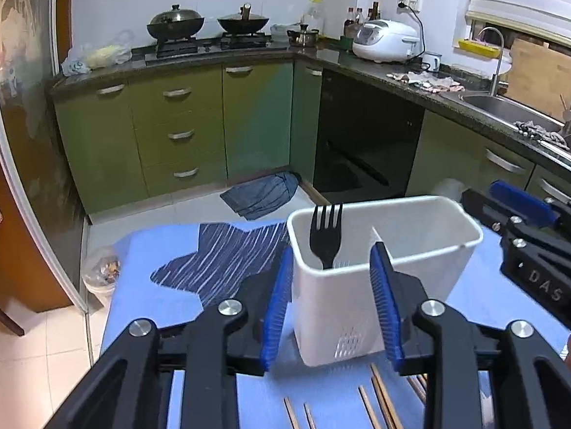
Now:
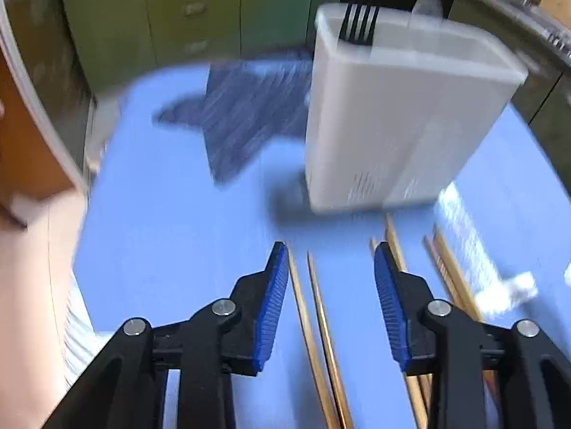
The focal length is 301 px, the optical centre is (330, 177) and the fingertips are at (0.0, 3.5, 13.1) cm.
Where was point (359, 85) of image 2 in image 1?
[331, 287]
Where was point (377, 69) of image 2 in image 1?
[345, 274]
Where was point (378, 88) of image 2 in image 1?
[348, 284]
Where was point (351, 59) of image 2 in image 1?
[321, 272]
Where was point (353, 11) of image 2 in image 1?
[319, 214]
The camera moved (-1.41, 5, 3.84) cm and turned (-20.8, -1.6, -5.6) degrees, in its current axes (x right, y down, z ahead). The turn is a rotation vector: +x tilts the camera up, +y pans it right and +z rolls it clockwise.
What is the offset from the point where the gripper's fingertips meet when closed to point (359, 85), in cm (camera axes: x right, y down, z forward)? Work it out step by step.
In image 1: (331, 287)
Lens distortion: too large to triangulate
Depth by eye ≈ 15.4 cm
Right of the camera ≈ 1.5 cm
Down from the camera ≈ -4.9 cm
Offset = (right, down, depth) - fingertips = (1.5, -4.9, 15.4) - (0.0, 3.5, 13.1) = (1.5, -8.4, 2.3) cm
If I closed now, would that point be between the fingertips? no
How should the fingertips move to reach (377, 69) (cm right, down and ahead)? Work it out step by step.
In image 1: (345, 274)
Lens distortion: too large to triangulate
Depth by eye ≈ 14.6 cm
Right of the camera ≈ 2.4 cm
Down from the camera ≈ -5.6 cm
Offset = (right, down, depth) - fingertips = (2.4, -5.6, 14.6) - (0.0, 3.5, 13.1) = (2.4, -9.1, 1.5) cm
If I closed now, would that point be between the fingertips? no
